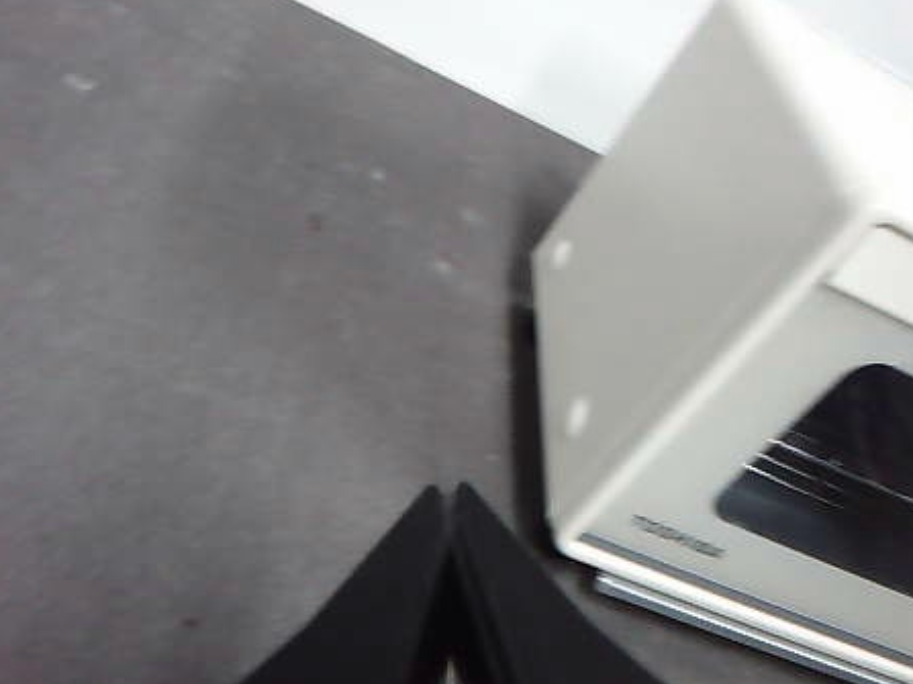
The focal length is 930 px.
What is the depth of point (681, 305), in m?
0.340
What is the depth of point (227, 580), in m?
0.315
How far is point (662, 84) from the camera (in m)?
0.447
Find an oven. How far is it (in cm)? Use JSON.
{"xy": [742, 327], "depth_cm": 29.9}
